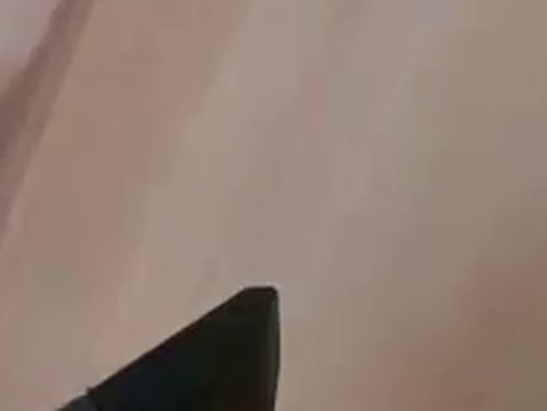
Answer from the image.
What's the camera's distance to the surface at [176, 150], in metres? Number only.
0.198
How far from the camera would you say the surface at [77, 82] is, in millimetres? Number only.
211
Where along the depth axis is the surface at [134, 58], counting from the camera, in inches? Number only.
8.1
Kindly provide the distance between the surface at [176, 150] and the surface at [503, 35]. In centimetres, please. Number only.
7.8
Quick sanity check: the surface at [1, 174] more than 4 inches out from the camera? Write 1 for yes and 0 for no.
1
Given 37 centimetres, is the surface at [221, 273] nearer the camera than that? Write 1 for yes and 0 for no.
1
